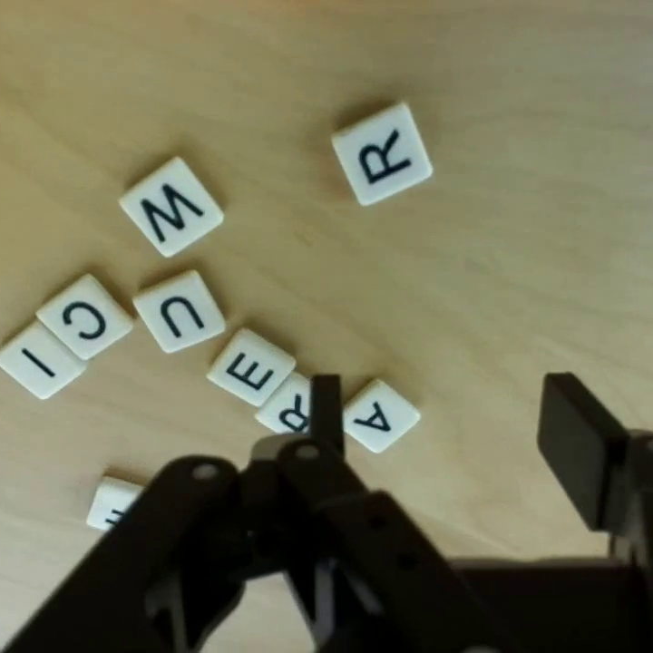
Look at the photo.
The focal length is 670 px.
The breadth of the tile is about 0.8 inches.
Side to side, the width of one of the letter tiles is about 0.8 inches.
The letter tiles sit 6.9 inches from the camera.
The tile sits 7.6 inches from the camera.
